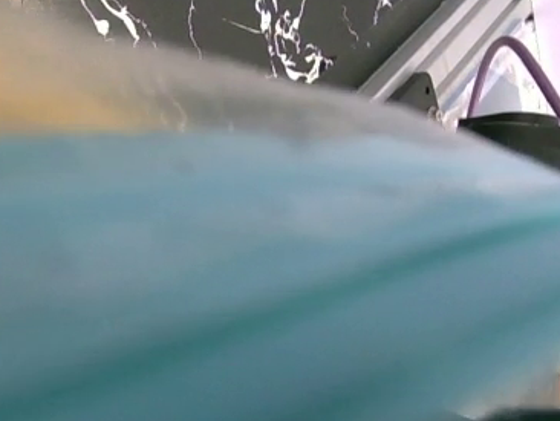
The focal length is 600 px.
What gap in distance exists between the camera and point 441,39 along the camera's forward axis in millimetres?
510

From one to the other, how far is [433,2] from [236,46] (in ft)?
0.754

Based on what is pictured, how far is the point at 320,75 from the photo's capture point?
1.324 feet

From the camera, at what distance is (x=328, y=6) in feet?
1.314

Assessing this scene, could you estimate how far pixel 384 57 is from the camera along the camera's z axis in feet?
1.510

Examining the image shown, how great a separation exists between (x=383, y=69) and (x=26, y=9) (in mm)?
280

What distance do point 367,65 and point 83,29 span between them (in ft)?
0.768

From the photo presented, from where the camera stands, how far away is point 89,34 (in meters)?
0.272

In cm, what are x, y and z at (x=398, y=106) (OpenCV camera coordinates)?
(8.6, -7.6, 45.6)

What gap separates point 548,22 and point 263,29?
1.331ft

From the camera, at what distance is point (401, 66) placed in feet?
1.544

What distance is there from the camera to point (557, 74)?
0.679m

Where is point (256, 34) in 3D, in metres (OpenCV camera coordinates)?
(-0.015, -0.103, 0.354)

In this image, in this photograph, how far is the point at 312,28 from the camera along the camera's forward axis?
15.40 inches
